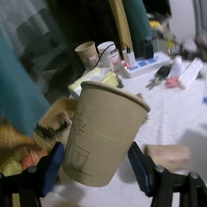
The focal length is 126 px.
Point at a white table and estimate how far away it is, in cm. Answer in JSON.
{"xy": [168, 119], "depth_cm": 29.8}
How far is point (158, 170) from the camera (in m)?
0.07
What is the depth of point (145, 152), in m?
0.21
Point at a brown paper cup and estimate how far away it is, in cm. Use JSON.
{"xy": [104, 134], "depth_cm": 9.5}
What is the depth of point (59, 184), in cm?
28.5
